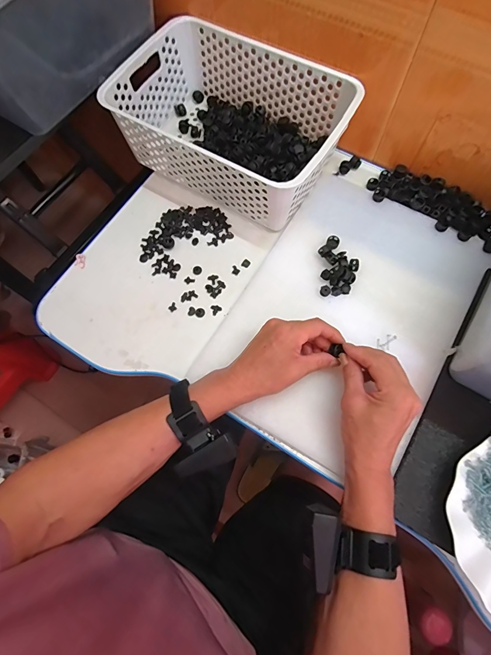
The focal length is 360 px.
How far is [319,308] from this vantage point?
0.47 m

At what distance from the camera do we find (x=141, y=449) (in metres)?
0.36

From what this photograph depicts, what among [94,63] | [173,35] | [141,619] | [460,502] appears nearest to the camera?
[141,619]

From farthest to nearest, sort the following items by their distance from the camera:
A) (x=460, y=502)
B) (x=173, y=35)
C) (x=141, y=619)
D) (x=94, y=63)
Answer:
(x=173, y=35), (x=94, y=63), (x=460, y=502), (x=141, y=619)

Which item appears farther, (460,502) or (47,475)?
(460,502)

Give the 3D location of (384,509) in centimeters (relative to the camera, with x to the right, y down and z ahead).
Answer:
(13.6, 17.7, 34.8)

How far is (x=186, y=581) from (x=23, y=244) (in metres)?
1.34

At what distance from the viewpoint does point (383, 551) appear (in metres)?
0.33

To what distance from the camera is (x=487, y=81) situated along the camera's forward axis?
39.6 centimetres

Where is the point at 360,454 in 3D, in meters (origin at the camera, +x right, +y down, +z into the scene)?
(0.116, 0.128, 0.359)

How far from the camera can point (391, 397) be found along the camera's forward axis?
0.35m

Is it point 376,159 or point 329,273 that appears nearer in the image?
point 329,273

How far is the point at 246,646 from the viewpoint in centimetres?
42.2

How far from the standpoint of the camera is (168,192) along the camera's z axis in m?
0.56

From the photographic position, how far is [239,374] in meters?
0.39

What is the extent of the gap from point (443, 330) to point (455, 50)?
31.4 cm

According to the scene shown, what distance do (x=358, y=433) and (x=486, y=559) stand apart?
0.578 ft

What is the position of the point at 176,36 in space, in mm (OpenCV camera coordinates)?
(-103, -433, 529)

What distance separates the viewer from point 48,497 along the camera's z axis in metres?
0.32

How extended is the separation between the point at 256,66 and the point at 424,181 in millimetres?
300

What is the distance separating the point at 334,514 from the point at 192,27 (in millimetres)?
672

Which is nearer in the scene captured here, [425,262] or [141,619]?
[141,619]

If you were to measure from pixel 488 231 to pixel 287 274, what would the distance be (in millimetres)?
299
